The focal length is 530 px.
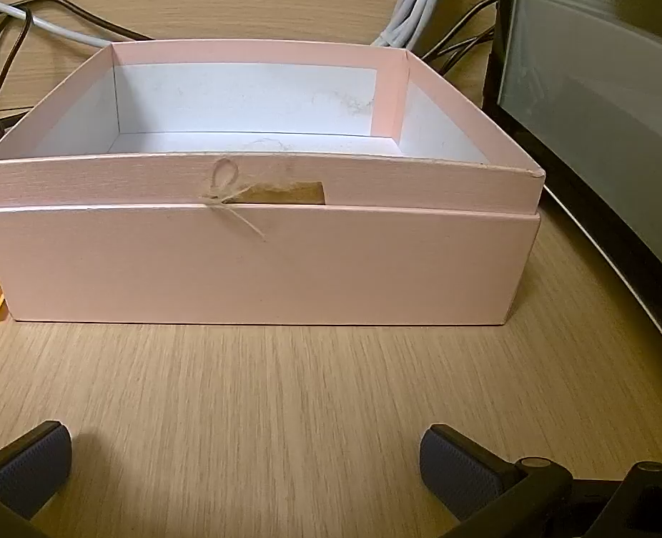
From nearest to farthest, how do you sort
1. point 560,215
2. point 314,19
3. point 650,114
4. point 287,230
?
point 287,230, point 650,114, point 560,215, point 314,19

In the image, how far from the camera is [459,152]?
0.254 m

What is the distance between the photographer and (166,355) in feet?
0.598

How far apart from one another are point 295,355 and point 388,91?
0.719 ft

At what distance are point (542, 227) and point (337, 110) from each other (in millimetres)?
151

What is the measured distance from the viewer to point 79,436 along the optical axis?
147 millimetres

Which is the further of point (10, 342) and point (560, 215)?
point (560, 215)

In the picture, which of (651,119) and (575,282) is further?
(575,282)

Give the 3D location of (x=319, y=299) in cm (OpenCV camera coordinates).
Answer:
(-0.4, 1.1, 19.3)

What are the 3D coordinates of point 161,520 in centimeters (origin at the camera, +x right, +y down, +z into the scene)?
(-4.4, 6.9, 12.9)

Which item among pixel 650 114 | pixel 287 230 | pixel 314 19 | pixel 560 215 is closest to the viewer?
pixel 287 230

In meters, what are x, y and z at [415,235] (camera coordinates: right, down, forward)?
(0.029, -0.011, 0.181)

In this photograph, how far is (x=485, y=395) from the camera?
0.603 ft

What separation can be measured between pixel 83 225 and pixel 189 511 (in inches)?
3.85

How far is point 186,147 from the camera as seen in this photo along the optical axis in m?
0.323

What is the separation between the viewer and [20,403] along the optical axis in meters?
0.152

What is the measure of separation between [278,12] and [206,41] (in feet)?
0.334

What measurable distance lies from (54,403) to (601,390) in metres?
0.205

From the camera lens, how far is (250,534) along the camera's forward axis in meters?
0.130

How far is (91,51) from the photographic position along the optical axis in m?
0.377

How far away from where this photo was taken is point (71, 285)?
17.6 cm

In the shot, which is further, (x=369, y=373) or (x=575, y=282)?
(x=575, y=282)

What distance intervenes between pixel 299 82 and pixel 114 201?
0.204 m
